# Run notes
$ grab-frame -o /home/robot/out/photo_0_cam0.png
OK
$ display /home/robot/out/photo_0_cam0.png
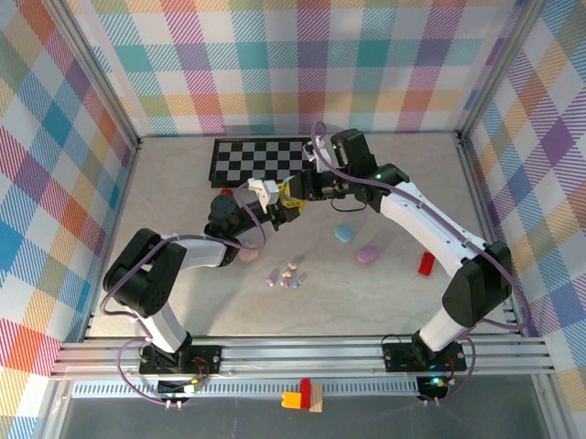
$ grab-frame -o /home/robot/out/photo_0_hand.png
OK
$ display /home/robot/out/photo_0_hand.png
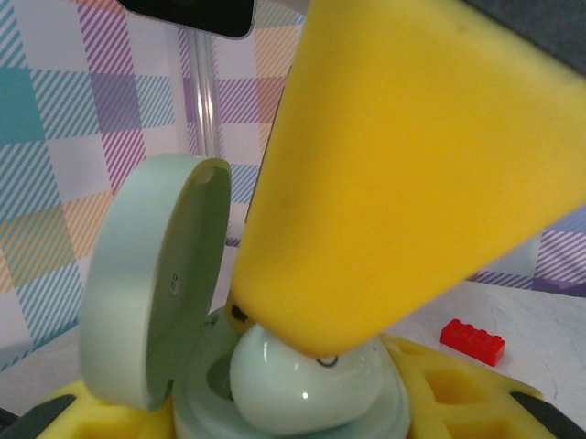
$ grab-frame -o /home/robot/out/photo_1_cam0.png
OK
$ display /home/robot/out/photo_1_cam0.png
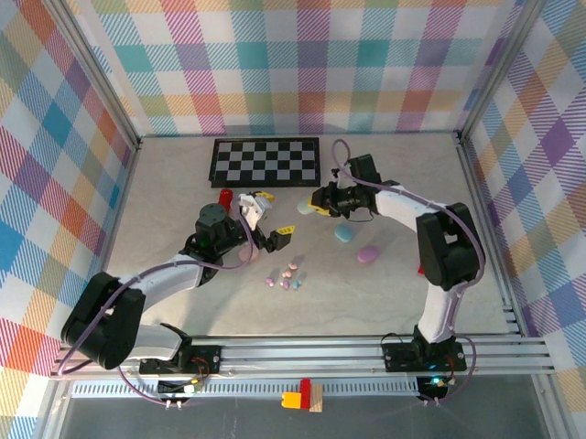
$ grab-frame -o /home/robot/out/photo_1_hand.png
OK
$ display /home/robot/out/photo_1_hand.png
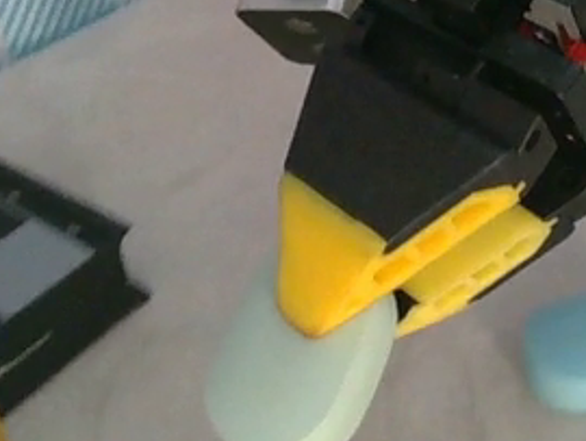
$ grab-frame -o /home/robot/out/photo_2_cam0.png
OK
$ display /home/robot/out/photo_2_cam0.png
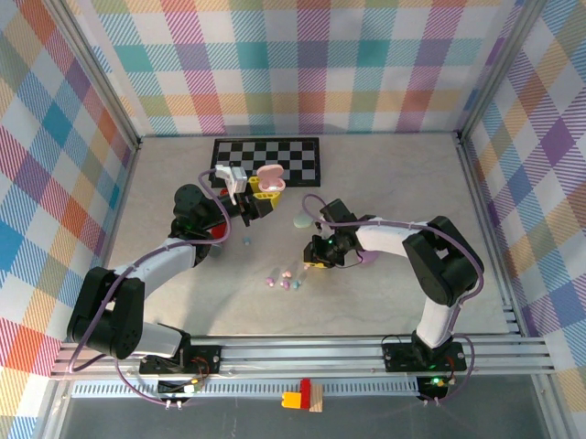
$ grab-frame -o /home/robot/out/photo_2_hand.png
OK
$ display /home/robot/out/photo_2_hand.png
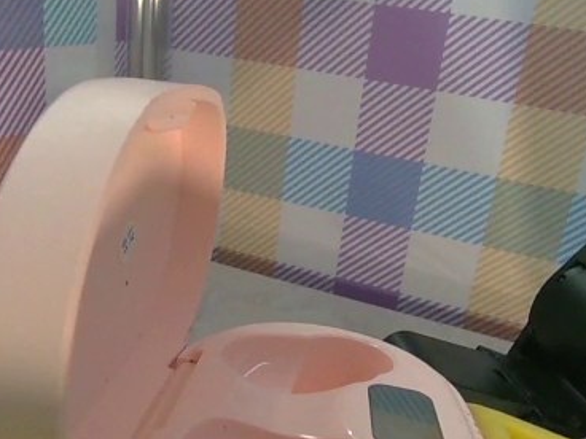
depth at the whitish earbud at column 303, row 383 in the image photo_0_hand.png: 5.3 cm
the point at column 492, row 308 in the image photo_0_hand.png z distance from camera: 52.0 cm
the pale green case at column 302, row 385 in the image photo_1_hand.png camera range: 21.8 cm
